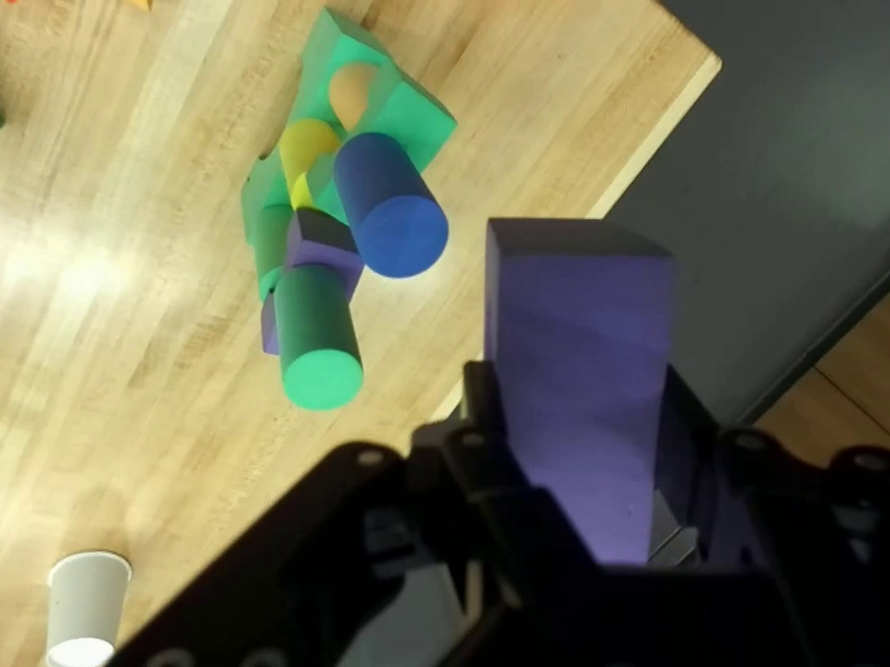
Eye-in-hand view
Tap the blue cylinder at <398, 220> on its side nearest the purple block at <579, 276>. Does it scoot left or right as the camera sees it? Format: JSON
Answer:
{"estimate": "left"}
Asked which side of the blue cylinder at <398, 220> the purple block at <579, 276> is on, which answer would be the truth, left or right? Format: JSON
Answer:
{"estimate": "right"}
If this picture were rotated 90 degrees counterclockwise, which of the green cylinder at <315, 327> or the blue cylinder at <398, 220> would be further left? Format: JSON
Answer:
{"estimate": "the blue cylinder"}
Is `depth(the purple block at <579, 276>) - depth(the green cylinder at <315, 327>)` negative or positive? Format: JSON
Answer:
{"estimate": "negative"}
